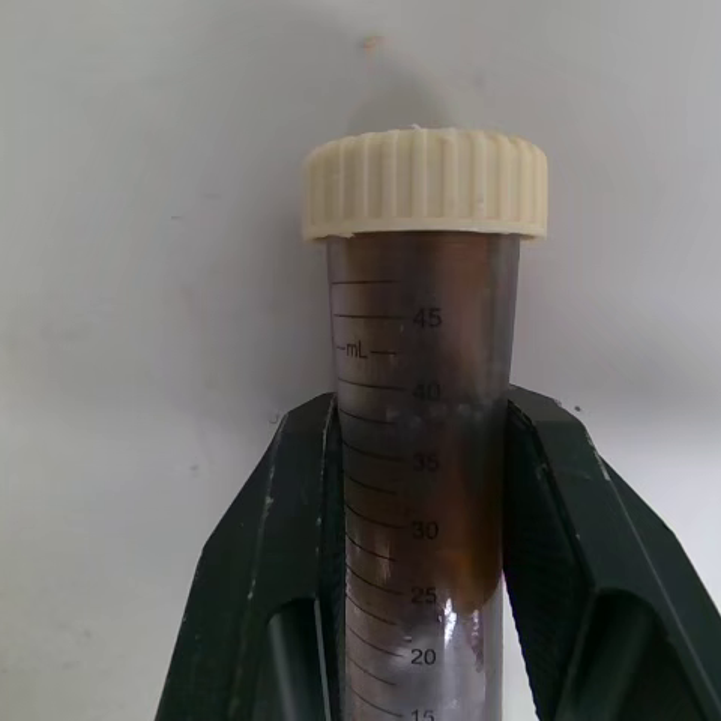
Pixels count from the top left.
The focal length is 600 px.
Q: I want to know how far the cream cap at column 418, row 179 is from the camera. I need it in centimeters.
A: about 6.9 cm
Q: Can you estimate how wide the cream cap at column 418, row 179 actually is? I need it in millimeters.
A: about 12 mm
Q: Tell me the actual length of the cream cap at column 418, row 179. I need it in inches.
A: about 1.2 in
